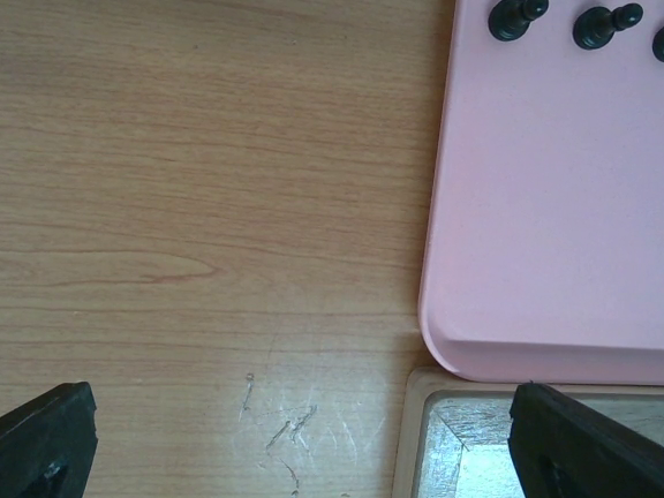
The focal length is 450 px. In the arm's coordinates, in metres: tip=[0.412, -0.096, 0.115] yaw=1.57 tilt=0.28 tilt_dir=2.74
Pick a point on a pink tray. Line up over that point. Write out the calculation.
Pink tray: pixel (549, 272)
Spot straight below the gripper: (277, 287)
Offset right in the picture: about 0.122 m
Offset up in the picture: about 0.005 m
Picture right, in the arm's axes = (cos(yaw), sin(yaw)) = (cos(1.57), sin(1.57)) = (0.001, 1.000)
Picture up, in the arm's axes = (-sin(yaw), cos(yaw)) = (-1.000, 0.001)
Move = offset right * picture right + offset up * picture up = 0.122 * (0.001, 1.000) + 0.005 * (-1.000, 0.001) = (-0.005, 0.122) m
Target = tip + move = (0.412, -0.096) + (-0.005, 0.122) = (0.407, 0.026) m
Distance to move = sqrt((-0.005)^2 + 0.122^2) = 0.122 m
Lined up before moving (within 0.02 m)? 0.122 >= 0.02, so no
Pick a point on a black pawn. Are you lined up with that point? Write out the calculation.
Black pawn: pixel (510, 19)
Spot straight below the gripper: (277, 287)
Offset right in the picture: about 0.089 m
Offset up in the picture: about 0.107 m
Picture right, in the arm's axes = (cos(yaw), sin(yaw)) = (cos(1.57), sin(1.57)) = (0.001, 1.000)
Picture up, in the arm's axes = (-sin(yaw), cos(yaw)) = (-1.000, 0.001)
Move = offset right * picture right + offset up * picture up = 0.089 * (0.001, 1.000) + 0.107 * (-1.000, 0.001) = (-0.107, 0.089) m
Target = tip + move = (0.412, -0.096) + (-0.107, 0.089) = (0.305, -0.007) m
Distance to move = sqrt((-0.107)^2 + 0.089^2) = 0.139 m
Lined up (within 0.02 m)? 0.139 >= 0.02, so no
